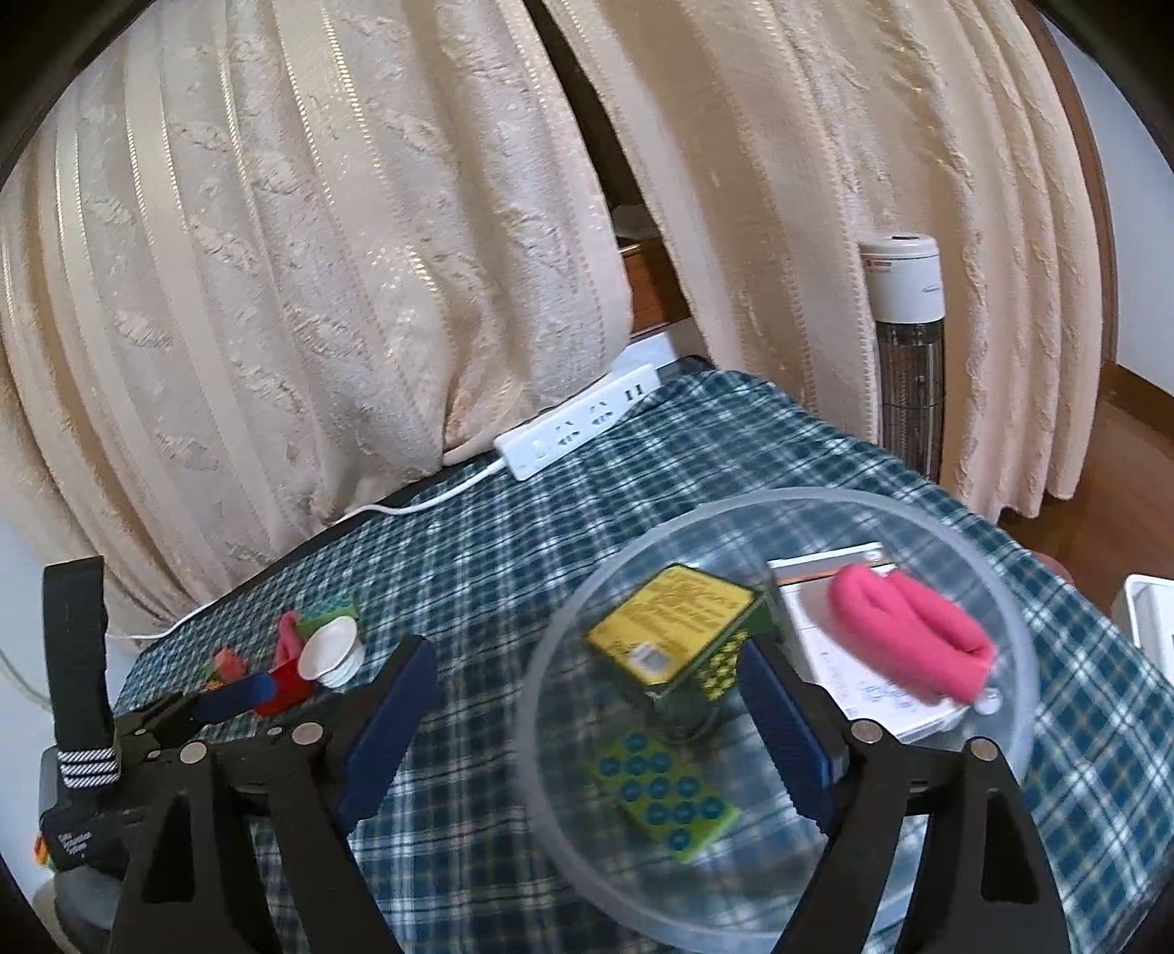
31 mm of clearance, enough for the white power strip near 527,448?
no
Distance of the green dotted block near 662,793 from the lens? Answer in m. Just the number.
0.152
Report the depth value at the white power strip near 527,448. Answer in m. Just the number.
0.437
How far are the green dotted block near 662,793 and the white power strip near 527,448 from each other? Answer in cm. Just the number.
34.6
